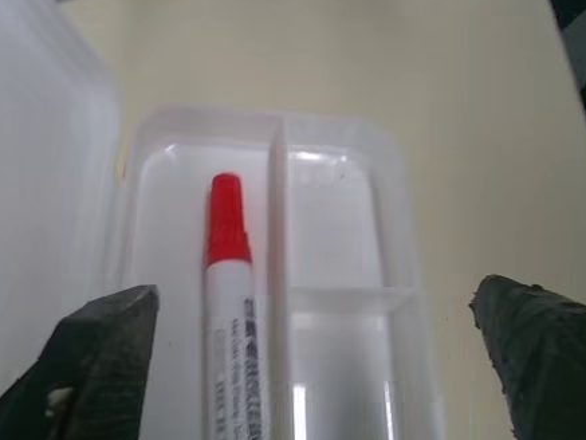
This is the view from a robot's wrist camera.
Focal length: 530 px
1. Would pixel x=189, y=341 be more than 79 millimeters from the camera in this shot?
yep
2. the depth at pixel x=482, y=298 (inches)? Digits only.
4.0
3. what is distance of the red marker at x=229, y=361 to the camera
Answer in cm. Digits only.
15.0
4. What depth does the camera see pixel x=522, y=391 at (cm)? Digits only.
8.5
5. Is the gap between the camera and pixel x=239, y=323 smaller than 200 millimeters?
yep
